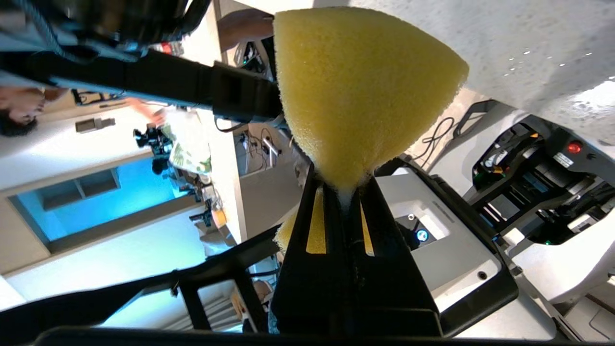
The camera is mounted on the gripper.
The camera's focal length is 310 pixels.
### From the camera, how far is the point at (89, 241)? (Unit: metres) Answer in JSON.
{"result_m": 3.12}

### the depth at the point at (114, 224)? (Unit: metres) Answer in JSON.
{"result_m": 3.33}

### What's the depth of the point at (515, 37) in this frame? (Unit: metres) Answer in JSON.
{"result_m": 0.28}

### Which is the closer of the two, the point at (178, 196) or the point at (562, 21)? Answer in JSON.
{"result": "point at (562, 21)"}

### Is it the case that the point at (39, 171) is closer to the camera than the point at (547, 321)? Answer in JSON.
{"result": false}

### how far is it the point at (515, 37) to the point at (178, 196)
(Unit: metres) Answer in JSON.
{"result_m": 3.86}

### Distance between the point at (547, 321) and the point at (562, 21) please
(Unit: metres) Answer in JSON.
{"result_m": 0.32}

